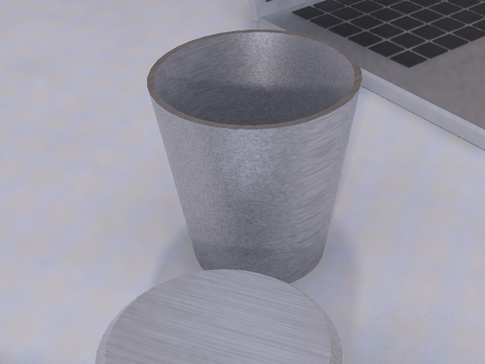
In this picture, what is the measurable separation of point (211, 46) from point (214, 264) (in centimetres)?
9.5

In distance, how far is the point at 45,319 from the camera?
0.337 meters

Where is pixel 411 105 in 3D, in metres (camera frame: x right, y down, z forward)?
(0.097, -0.044, 0.462)

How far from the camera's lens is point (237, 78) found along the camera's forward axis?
0.364 meters

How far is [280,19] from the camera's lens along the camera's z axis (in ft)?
1.814

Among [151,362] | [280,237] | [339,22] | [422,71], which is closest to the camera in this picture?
[151,362]

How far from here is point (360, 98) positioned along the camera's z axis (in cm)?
48.2

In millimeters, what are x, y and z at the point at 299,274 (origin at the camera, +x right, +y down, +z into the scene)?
(25, 40, 350)

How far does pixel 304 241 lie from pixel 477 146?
0.484ft

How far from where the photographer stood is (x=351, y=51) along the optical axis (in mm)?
508

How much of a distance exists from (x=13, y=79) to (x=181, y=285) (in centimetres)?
27.4

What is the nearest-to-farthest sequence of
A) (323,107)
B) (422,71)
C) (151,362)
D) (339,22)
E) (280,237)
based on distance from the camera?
(151,362) → (280,237) → (323,107) → (422,71) → (339,22)

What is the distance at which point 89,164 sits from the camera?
0.434m

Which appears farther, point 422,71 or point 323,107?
point 422,71

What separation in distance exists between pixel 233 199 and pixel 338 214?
0.092m

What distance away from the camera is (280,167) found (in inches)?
11.86

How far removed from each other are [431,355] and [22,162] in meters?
0.242

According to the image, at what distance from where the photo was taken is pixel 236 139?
29.1 centimetres

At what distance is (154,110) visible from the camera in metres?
0.315

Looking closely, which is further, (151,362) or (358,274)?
(358,274)

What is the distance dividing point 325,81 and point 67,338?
153 mm

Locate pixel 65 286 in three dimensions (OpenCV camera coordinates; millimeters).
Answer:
(-78, 46, 354)
